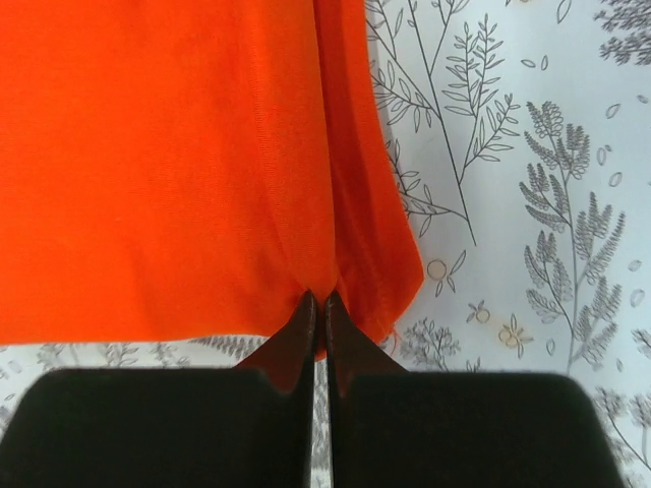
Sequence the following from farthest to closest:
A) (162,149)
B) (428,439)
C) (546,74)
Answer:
(162,149)
(546,74)
(428,439)

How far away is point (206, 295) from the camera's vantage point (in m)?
0.179

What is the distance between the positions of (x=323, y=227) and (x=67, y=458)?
123mm

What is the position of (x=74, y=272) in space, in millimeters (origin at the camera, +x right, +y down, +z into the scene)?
(-118, 12, 186)

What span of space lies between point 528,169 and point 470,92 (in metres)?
0.037

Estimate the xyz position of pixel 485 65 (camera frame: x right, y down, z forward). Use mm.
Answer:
(59, -68, 147)

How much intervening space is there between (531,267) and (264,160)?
0.113 m

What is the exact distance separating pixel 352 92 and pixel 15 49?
14.4cm

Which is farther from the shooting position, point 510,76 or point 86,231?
point 86,231

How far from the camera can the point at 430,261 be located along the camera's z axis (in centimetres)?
16.7

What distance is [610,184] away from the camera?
0.486ft

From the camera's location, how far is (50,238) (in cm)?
18.4

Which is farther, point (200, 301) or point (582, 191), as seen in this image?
point (200, 301)

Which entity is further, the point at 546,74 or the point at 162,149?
the point at 162,149

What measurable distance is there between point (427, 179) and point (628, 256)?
0.082 meters

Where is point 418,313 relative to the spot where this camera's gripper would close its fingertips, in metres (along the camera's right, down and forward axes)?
(0.041, 0.009, 0.024)

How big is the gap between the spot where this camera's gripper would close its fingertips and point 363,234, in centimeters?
3.2

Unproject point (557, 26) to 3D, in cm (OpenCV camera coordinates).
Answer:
(8.3, -7.9, 14.1)

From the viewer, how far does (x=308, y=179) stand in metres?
0.145

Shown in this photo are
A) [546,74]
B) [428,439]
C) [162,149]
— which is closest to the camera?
[428,439]

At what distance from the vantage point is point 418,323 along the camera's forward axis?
0.174 m

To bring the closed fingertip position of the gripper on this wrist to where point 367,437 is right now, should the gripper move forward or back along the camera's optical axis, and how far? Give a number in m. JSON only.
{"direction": "back", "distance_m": 0.117}

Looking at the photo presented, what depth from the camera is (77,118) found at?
0.559 ft

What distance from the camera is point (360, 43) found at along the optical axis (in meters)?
0.148

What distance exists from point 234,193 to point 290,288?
1.82 inches

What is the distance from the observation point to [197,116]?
0.164 metres

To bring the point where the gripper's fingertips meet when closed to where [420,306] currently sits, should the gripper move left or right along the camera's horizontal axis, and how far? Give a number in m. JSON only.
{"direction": "right", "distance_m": 0.042}
